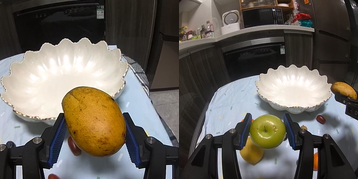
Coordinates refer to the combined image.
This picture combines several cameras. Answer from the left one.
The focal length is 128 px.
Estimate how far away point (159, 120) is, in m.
0.213
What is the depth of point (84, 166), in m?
0.164
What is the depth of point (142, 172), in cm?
14.6
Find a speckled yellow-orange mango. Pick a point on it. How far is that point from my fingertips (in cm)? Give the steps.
Where the fingertips would meet: at (94, 116), depth ~ 12.9 cm
Speckled yellow-orange mango: at (95, 122), depth ~ 8.9 cm
Forward = object depth - fingertip depth = 8.9 - 12.9 = -4.0 cm
Right of the fingertips ~ 0.0 cm
Down from the fingertips ~ -0.8 cm
Total distance = sqrt(forward**2 + right**2 + down**2) = sqrt((-4.0)**2 + 0.0**2 + (-0.8)**2) = 4.1 cm
